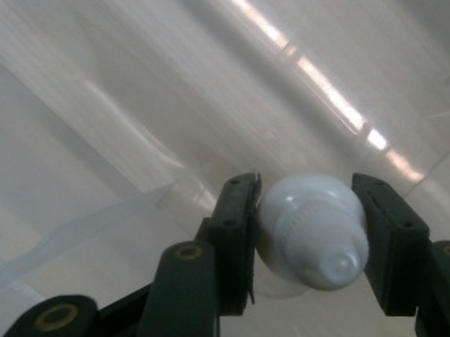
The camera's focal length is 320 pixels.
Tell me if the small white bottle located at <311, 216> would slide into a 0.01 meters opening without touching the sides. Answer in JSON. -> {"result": false}
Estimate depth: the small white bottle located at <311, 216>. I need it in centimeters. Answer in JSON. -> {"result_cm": 7.5}
